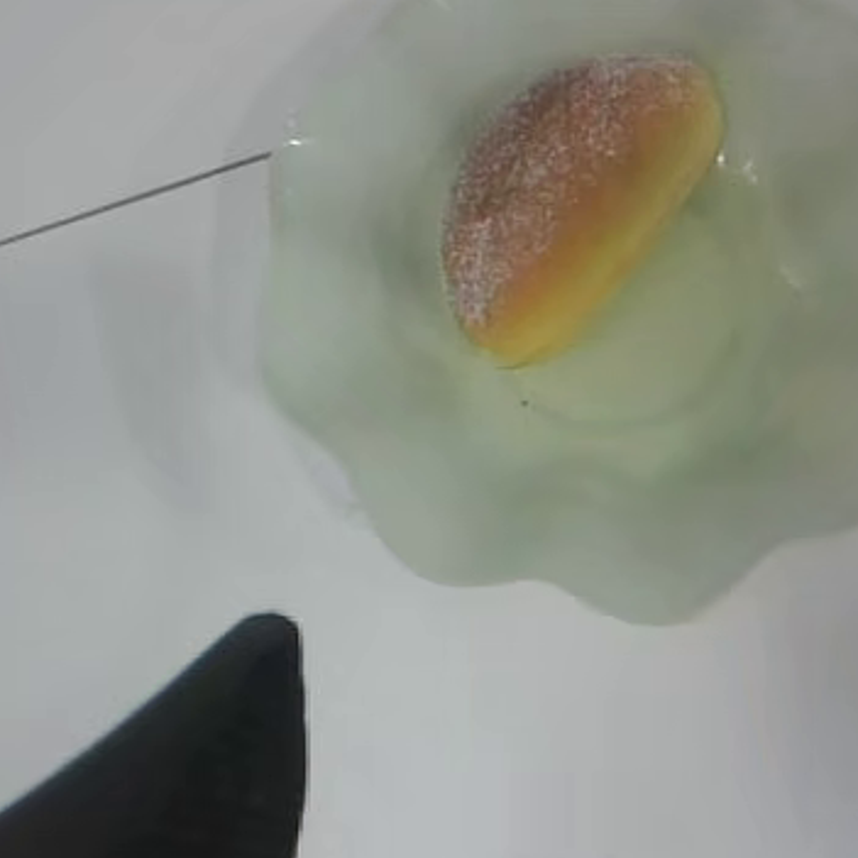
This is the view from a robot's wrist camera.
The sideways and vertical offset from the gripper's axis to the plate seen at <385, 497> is 62 mm to the left and 90 mm down.
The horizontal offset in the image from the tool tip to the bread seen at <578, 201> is 4 mm to the left.
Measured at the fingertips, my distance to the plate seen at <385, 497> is 248 mm.
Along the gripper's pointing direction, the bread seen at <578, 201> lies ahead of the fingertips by 255 mm.
